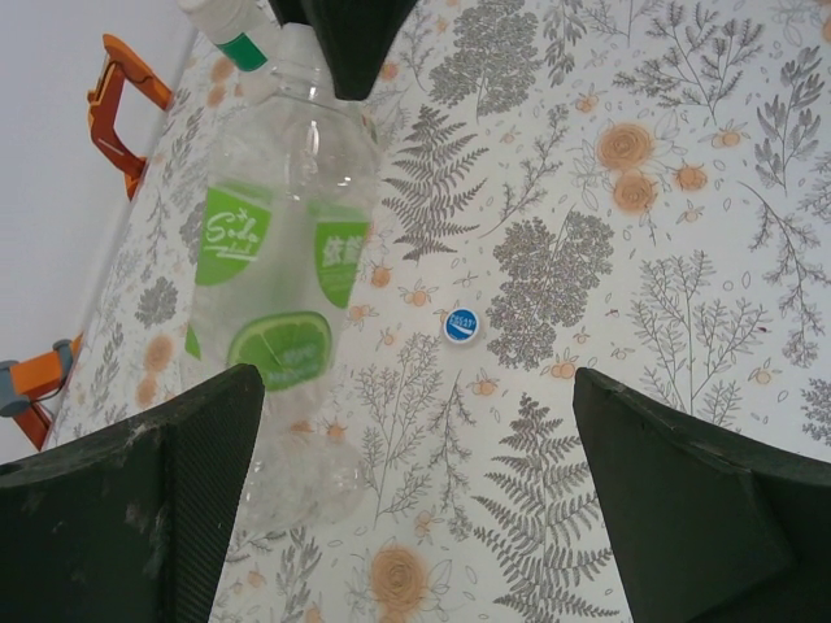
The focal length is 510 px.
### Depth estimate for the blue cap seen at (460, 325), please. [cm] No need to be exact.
39 cm

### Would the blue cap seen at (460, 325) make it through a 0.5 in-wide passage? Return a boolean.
False

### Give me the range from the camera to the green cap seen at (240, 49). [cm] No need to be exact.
35 cm

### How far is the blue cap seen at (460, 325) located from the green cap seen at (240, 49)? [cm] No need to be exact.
25 cm

